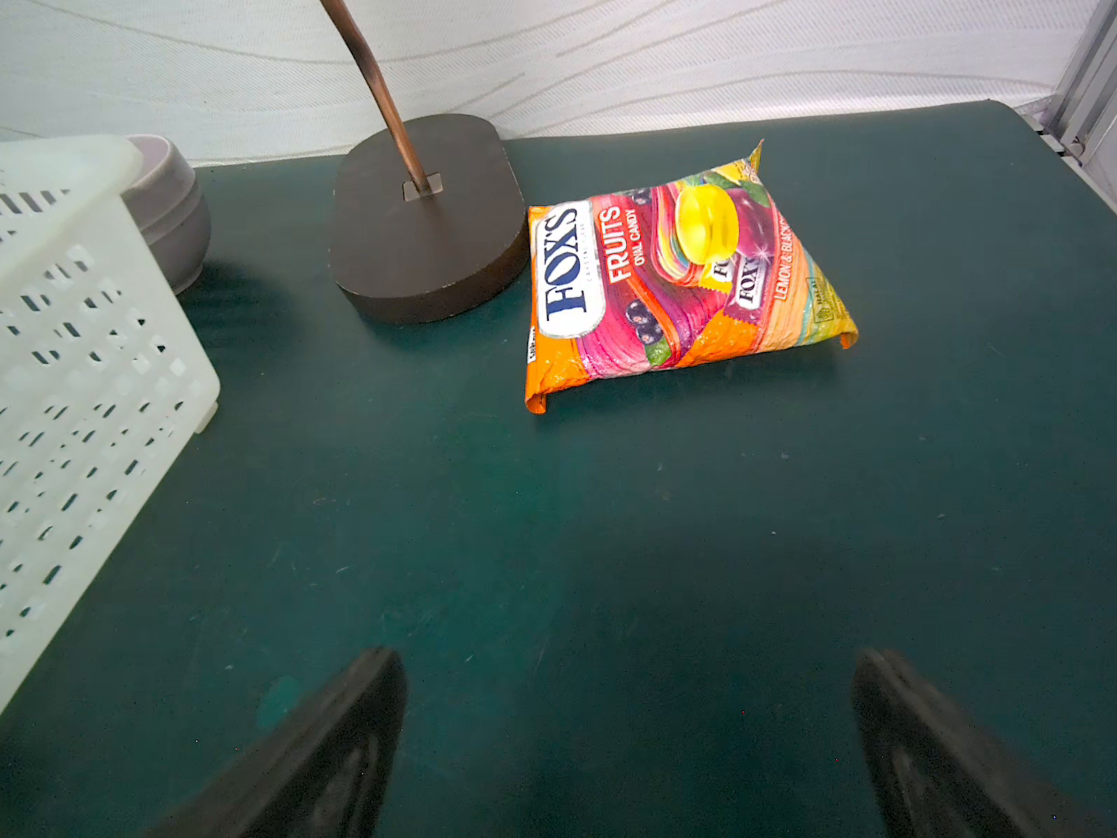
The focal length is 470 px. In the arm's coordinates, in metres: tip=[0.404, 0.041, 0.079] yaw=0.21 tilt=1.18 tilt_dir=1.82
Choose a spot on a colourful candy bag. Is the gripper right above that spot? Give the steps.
Colourful candy bag: pixel (681, 276)
Where the gripper would land: (638, 738)
Offset right in the image ≈ 0.026 m
Offset up in the image ≈ 0.172 m
Image right, in the arm's axes = (cos(yaw), sin(yaw)) = (cos(0.21), sin(0.21)) = (0.978, 0.208)
Image up, in the arm's axes = (-sin(yaw), cos(yaw)) = (-0.208, 0.978)
Move = offset right × image right + offset up × image up = 0.026 × (0.978, 0.208) + 0.172 × (-0.208, 0.978) = (-0.010, 0.174) m
Goal = tip + move = (0.404, 0.041) + (-0.010, 0.174) = (0.394, 0.215) m
Distance to move = √((-0.010)² + 0.174²) = 0.174 m
Lined up (within 0.02 m)? 0.174 ≥ 0.02, so no
